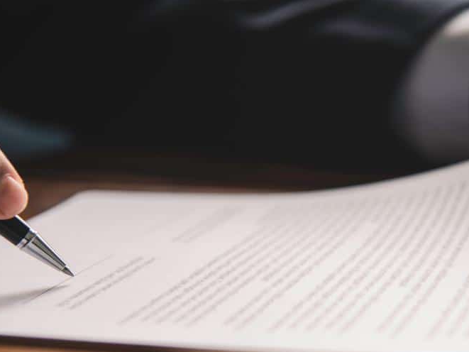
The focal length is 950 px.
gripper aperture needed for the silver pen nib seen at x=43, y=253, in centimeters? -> 0.8 cm
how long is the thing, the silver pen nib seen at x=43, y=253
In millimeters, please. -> 27 mm
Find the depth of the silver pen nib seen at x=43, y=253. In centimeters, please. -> 41.8 cm
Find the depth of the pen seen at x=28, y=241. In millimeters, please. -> 420 mm
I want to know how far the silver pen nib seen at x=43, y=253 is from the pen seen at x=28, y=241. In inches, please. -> 0.4 in
